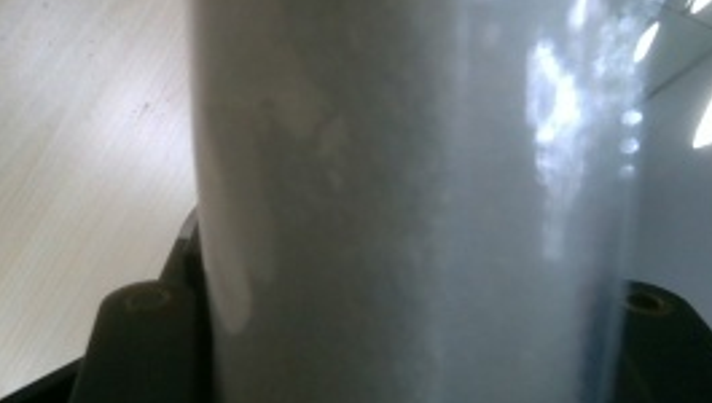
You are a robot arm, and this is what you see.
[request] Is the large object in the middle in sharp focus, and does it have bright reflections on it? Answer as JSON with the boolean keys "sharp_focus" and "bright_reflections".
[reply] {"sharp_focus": false, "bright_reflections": true}
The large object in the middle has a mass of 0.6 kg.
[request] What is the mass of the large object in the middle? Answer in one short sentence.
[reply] Its mass is 0.6 kg.
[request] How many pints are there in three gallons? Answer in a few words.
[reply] 24 pints
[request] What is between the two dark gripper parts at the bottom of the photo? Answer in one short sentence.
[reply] A large, shiny grey object is between them.
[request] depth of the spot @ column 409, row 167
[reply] 6.1 cm
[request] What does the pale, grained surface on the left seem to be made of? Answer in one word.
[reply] Wood
